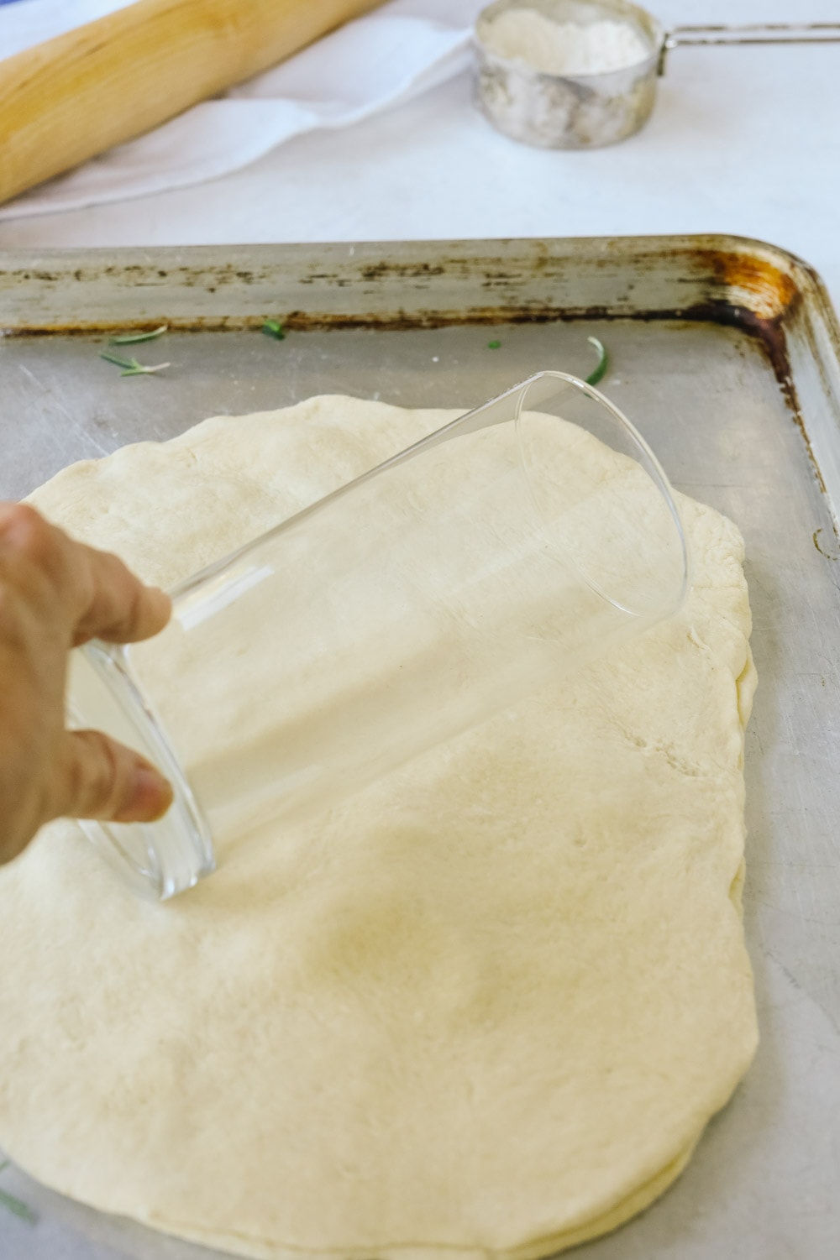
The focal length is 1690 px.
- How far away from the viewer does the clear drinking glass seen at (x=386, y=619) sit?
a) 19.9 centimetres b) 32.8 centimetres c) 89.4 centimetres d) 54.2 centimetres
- b
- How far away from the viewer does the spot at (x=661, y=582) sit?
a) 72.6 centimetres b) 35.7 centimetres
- b
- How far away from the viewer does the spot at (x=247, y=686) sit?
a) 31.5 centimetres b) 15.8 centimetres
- a
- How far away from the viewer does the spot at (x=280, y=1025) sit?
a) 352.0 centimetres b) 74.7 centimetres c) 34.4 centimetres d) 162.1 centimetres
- c
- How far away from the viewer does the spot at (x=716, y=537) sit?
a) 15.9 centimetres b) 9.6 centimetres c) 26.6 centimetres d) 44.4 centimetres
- d
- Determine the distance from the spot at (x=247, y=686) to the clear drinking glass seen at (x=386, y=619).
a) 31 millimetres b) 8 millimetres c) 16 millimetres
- a
